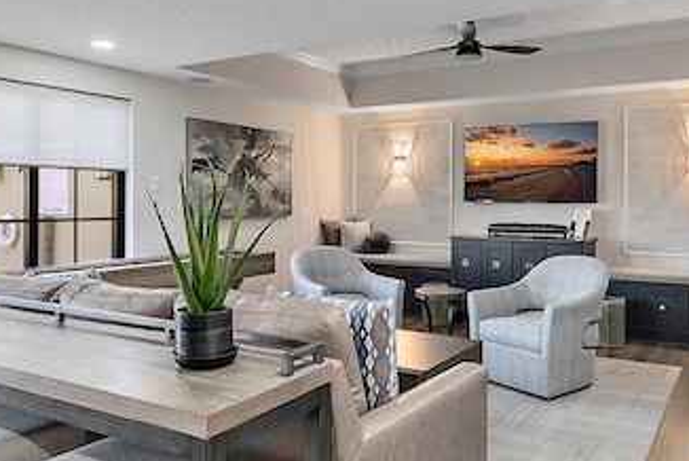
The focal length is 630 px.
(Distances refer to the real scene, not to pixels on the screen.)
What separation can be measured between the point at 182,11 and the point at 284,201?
3474mm

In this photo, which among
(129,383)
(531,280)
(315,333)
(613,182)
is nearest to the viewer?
(129,383)

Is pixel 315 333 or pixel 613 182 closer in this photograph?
pixel 315 333

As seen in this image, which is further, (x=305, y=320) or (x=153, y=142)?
(x=153, y=142)

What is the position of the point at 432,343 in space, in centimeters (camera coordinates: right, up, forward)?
(44, -56, 313)

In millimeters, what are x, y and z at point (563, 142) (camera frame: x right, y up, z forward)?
(2304, 921, 6495)

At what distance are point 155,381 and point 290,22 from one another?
3.01m

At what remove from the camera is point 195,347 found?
5.20 feet

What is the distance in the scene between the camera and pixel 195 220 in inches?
64.7

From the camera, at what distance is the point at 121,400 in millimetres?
1397

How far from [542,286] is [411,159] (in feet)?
10.1

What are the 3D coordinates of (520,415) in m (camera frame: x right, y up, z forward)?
(1.10, -1.14, 3.87)

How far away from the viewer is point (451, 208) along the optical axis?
24.0 ft

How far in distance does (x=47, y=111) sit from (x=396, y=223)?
407cm

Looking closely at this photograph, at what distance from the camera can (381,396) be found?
207 cm

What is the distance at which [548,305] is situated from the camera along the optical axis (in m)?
4.49

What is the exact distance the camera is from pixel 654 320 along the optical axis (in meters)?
5.64

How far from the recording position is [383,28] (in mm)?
4193

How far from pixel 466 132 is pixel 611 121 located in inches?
61.8

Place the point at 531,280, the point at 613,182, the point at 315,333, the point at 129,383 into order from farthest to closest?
1. the point at 613,182
2. the point at 531,280
3. the point at 315,333
4. the point at 129,383

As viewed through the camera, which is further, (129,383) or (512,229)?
(512,229)

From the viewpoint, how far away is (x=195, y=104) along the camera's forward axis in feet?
19.9

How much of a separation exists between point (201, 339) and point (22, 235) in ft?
12.8
